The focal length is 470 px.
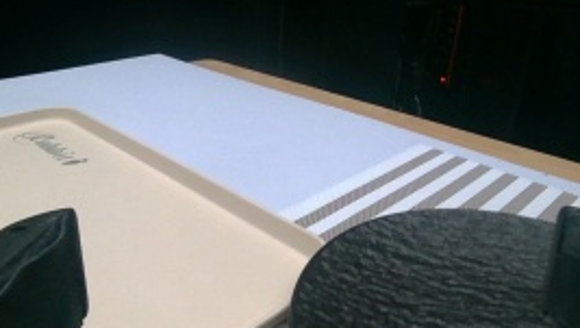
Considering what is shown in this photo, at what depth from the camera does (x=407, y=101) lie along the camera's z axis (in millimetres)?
1890

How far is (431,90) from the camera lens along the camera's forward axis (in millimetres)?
2015

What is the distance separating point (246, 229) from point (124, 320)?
0.332 ft

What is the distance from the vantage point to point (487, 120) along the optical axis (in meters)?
1.854

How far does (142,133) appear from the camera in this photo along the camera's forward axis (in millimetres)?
464

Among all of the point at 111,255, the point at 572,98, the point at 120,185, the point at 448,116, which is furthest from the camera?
the point at 448,116

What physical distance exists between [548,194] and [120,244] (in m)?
0.319

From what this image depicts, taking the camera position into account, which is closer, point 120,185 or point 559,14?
point 120,185

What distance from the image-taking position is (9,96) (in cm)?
56.3

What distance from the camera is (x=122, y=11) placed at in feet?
3.336

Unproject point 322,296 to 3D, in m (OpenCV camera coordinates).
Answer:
(0.015, 0.064, 0.224)

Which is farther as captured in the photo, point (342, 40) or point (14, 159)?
point (342, 40)

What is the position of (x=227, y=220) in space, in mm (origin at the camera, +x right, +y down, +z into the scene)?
(-42, 38, 313)

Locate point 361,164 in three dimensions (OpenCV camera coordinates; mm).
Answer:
(62, 1, 414)

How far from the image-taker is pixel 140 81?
25.13 inches

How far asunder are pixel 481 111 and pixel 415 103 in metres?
0.249

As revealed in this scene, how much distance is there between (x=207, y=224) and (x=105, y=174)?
0.114 metres

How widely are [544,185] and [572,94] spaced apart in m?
1.454

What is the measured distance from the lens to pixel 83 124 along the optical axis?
0.458m

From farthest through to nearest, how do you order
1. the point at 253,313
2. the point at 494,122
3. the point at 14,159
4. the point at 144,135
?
the point at 494,122, the point at 144,135, the point at 14,159, the point at 253,313

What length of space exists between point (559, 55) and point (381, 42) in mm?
586

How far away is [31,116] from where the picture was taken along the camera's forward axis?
0.467 meters
